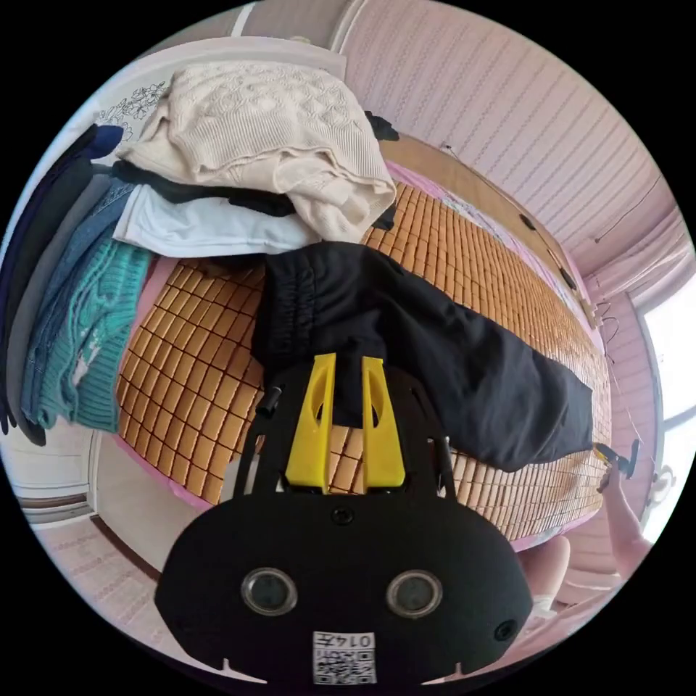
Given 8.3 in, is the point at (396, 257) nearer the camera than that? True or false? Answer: False.
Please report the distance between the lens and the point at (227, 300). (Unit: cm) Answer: That's 27.4 cm.
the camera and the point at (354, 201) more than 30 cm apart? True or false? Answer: False.
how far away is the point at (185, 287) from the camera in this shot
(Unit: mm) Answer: Maybe 265 mm.
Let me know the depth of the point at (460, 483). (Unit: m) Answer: Roughly 0.259 m.
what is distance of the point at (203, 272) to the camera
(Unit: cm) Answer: I'd estimate 28.0 cm.
